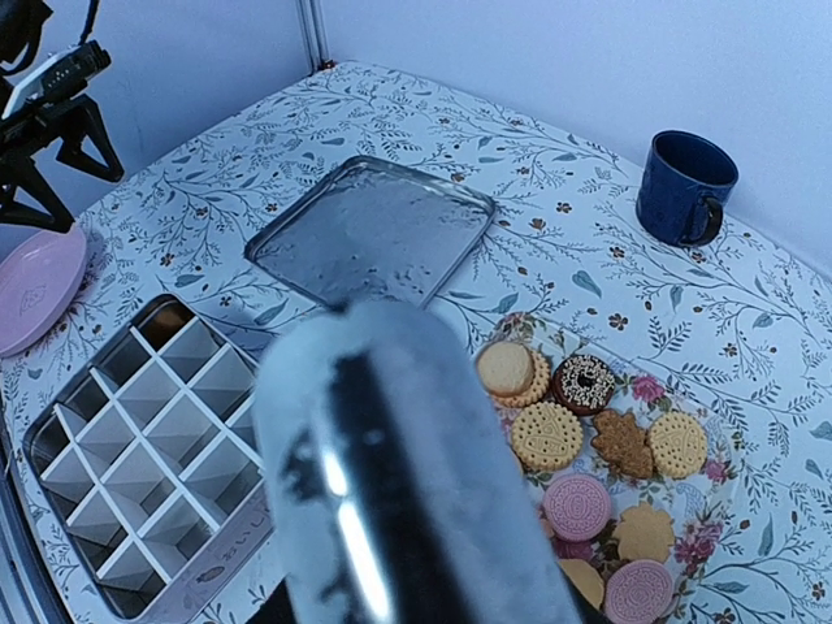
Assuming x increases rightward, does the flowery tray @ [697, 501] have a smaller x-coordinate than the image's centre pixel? No.
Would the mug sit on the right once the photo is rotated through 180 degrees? No.
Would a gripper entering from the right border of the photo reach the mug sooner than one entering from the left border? Yes.
